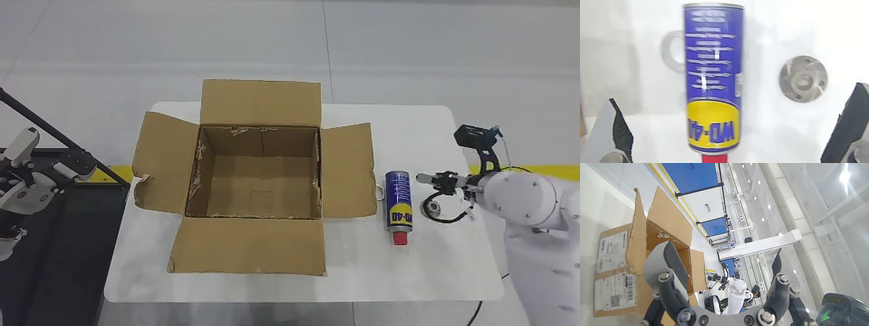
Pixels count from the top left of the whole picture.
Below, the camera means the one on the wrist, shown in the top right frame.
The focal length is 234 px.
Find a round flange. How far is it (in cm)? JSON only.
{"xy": [802, 78], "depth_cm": 26.7}
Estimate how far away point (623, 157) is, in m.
0.083
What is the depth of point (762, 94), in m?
0.295
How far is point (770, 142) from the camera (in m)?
0.306
